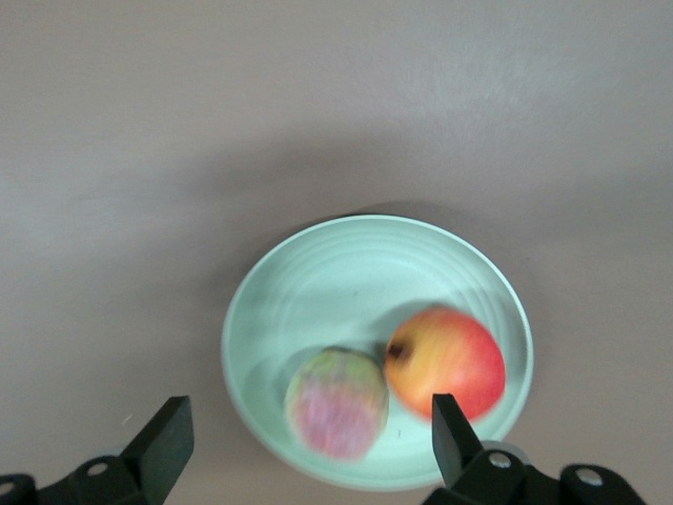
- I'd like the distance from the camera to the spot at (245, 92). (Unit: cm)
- ~28.9 cm
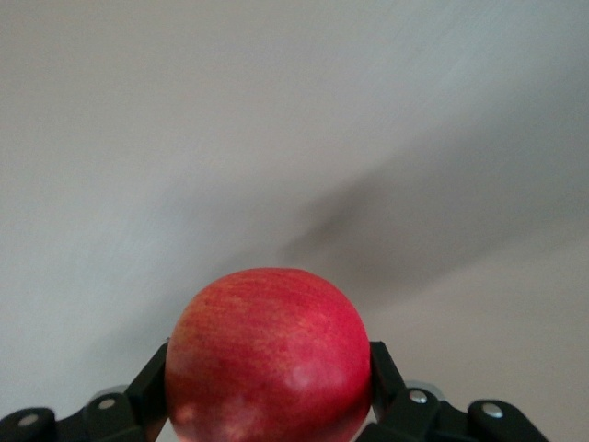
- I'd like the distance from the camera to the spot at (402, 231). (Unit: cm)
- ~21.1 cm
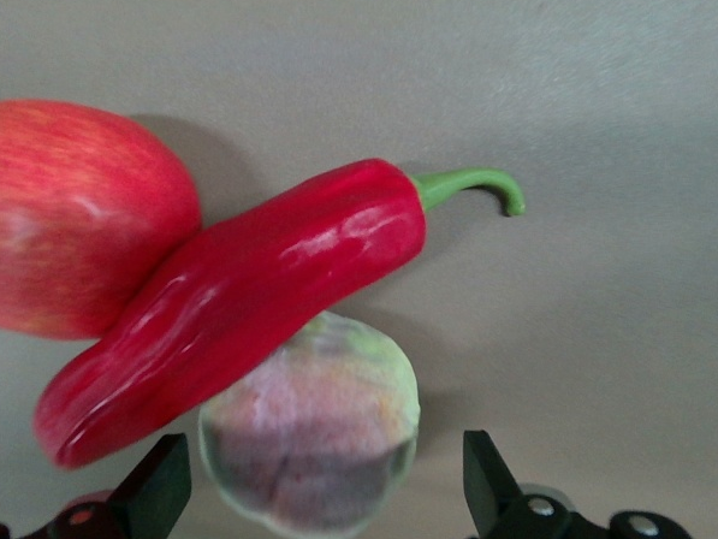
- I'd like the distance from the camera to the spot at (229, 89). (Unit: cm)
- ~17.2 cm
